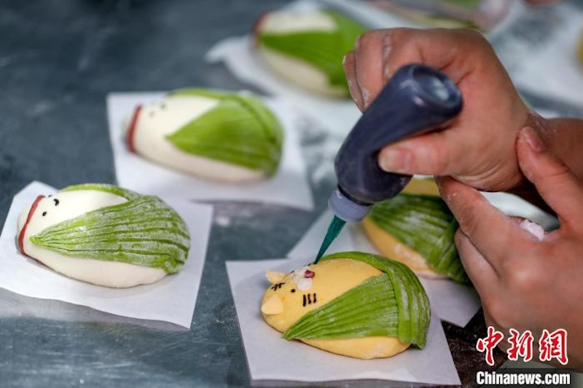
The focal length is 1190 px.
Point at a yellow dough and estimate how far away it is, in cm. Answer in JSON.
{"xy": [318, 295], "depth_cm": 69.4}
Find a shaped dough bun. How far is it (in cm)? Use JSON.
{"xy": [104, 235], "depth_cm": 70.6}
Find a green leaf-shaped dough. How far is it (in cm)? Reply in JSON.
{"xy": [122, 232], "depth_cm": 71.0}
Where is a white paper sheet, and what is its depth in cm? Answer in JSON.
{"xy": [316, 359], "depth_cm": 68.6}
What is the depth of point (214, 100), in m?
0.852
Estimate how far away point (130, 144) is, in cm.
83.9
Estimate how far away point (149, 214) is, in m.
0.724
